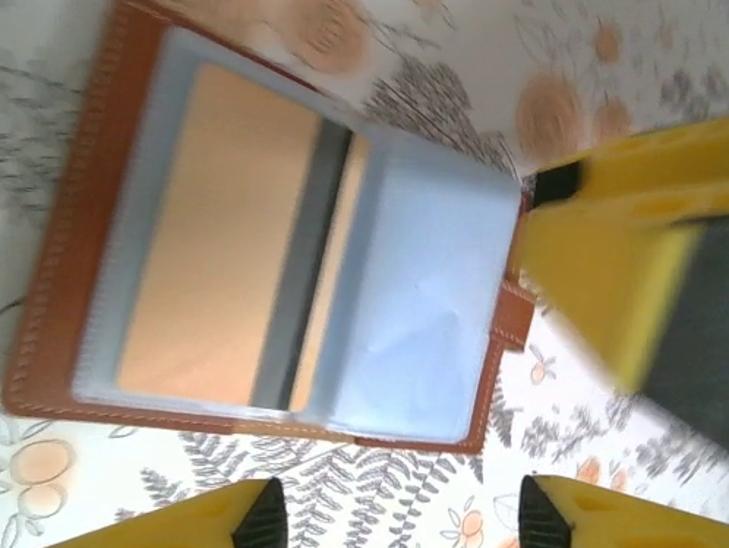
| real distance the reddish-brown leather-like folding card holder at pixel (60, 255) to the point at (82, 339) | 20 mm. |
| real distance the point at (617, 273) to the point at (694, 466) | 279 mm. |
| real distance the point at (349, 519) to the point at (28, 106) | 154 mm. |
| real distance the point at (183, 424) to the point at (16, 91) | 90 mm. |
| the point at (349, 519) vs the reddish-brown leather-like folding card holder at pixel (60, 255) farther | The point at (349, 519). |
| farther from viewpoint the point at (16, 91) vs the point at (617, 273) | The point at (16, 91). |
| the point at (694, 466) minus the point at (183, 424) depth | 162 mm. |
